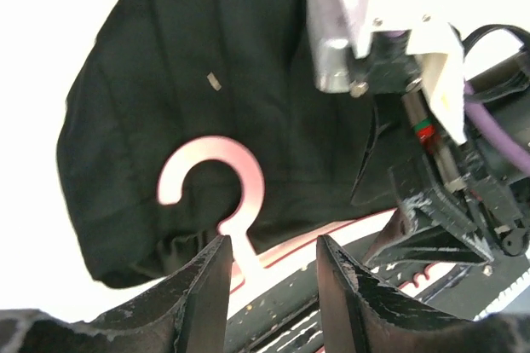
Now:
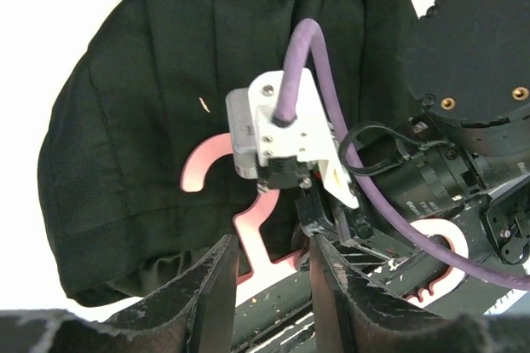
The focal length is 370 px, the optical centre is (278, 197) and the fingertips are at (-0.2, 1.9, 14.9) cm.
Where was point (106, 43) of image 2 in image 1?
[114, 29]
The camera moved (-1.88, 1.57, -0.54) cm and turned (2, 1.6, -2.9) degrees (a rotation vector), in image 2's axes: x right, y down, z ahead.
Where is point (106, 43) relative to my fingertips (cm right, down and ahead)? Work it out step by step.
Match in image 1: (114, 29)
Lens distortion: small
Without the rotation = (114, 29) rotated by (-2, -1.6, 2.9) degrees = (113, 34)
Parallax in y = 34 - 43 = -9 px, too small to triangulate
Depth by eye: about 25.1 cm
Right of the camera: about -11.8 cm
Down from the camera: about -10.6 cm
Offset = (right, down, depth) - fingertips = (-11.8, -10.6, 25.1) - (-0.2, 1.9, 14.9) = (-11.6, -12.5, 10.2) cm
If I closed now, would that point be between the fingertips? no
